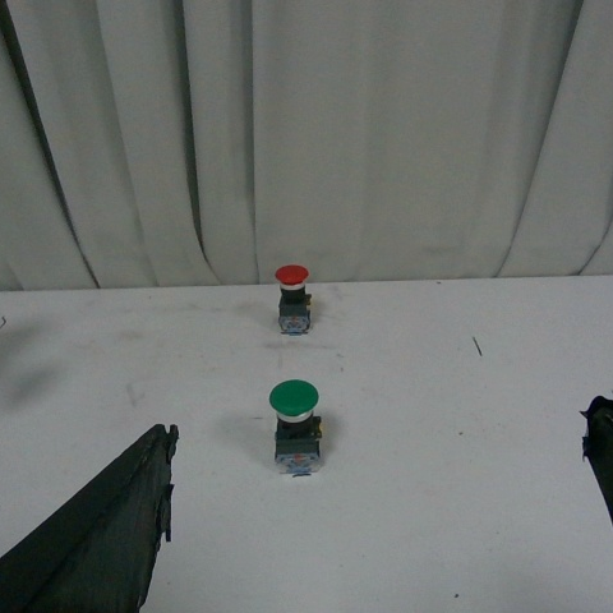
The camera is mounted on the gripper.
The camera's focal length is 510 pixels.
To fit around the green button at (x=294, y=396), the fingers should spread 3.5 cm.
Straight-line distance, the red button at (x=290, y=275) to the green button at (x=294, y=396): 21.6 cm.
